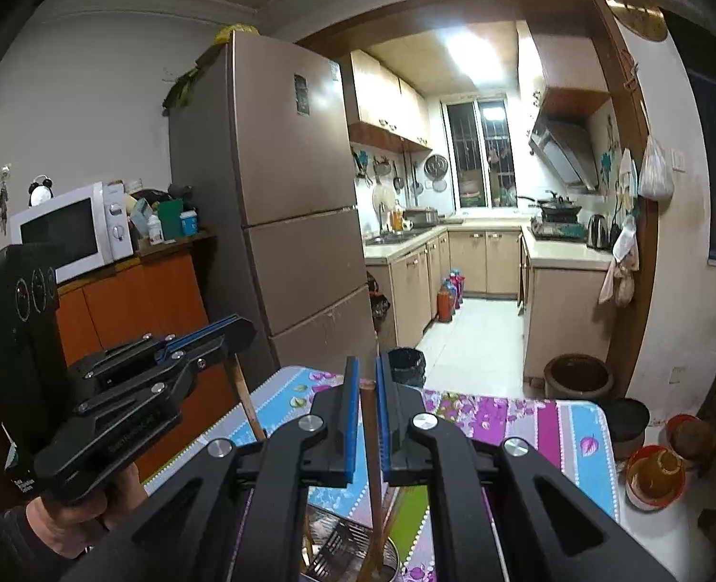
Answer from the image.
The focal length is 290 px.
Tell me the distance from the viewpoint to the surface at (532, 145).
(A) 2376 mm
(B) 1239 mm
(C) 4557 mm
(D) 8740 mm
A
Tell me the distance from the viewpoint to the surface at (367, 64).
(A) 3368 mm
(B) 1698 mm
B
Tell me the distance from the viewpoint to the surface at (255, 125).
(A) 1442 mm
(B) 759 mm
B
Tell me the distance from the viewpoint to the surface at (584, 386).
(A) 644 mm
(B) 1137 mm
B
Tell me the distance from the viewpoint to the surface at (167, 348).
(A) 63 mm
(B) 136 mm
B
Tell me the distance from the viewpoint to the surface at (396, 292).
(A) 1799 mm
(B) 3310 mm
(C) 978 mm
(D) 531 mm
A
